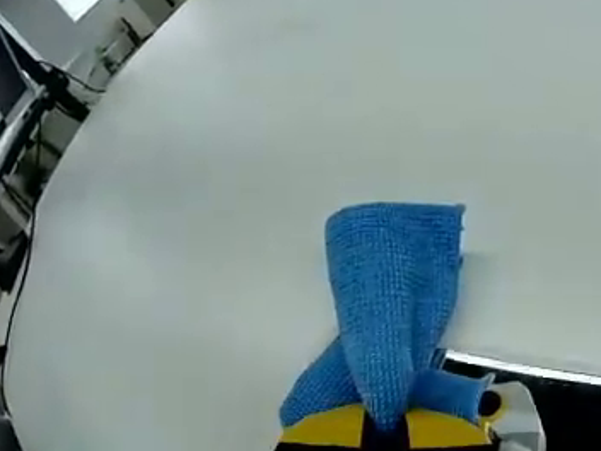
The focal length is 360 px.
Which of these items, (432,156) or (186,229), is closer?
(432,156)

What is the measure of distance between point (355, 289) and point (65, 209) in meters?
0.437

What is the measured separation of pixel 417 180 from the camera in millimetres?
170

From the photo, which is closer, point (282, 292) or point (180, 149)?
point (282, 292)

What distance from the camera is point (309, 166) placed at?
0.206m

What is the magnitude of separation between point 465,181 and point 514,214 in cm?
3.0

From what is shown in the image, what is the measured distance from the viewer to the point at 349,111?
214 millimetres

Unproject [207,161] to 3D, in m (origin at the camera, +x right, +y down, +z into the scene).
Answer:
(-0.070, -0.047, 0.258)

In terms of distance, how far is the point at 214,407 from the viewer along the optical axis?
0.164 metres

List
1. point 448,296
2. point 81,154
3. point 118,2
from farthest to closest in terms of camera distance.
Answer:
point 118,2, point 81,154, point 448,296

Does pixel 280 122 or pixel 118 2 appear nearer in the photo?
pixel 280 122

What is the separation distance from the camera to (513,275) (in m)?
0.128

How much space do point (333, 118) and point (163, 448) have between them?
22.3 centimetres

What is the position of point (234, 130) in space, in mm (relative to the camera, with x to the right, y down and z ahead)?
(-51, -71, 260)

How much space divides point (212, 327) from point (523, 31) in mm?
274

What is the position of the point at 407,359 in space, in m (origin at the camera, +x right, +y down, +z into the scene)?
(0.030, 0.039, 0.095)

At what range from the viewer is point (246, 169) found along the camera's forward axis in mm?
232

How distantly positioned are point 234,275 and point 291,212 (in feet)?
0.153

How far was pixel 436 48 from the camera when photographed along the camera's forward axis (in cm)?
21.1

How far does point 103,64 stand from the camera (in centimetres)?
378.5

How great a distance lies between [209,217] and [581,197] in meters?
0.211

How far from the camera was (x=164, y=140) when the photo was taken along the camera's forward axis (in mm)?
312

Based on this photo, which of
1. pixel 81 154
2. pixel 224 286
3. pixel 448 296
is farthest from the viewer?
pixel 81 154
